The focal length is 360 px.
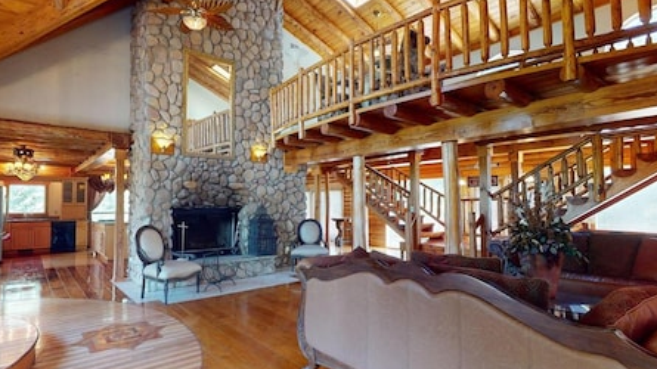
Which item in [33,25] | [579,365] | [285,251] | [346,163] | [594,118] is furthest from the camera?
[346,163]

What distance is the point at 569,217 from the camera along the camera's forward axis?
19.0 feet

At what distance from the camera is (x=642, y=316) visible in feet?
5.25

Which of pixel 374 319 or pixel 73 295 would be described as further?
pixel 73 295

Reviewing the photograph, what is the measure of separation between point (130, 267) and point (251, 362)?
13.3 feet

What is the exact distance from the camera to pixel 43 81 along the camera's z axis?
5399 mm

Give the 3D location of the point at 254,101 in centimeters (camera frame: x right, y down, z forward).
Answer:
(-149, -164, 709)

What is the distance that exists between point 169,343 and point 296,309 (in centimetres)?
170

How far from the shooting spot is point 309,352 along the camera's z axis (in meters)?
2.84

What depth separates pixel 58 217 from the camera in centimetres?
924

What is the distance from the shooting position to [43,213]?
359 inches

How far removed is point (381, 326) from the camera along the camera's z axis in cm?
230

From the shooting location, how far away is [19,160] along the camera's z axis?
6.57 meters

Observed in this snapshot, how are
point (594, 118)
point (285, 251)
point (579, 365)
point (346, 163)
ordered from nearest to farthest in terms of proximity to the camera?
point (579, 365) → point (594, 118) → point (285, 251) → point (346, 163)

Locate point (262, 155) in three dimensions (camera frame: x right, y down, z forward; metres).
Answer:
(-1.33, -0.55, 6.98)

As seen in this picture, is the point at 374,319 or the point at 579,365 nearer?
the point at 579,365

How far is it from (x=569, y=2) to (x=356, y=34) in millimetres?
6264

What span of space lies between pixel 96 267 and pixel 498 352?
761 cm

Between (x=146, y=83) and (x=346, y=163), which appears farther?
(x=346, y=163)

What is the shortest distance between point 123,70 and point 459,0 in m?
5.54

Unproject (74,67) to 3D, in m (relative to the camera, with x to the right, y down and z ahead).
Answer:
(-4.26, -1.96, 5.72)

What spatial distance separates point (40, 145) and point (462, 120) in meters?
7.18

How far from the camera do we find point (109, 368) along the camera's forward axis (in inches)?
109
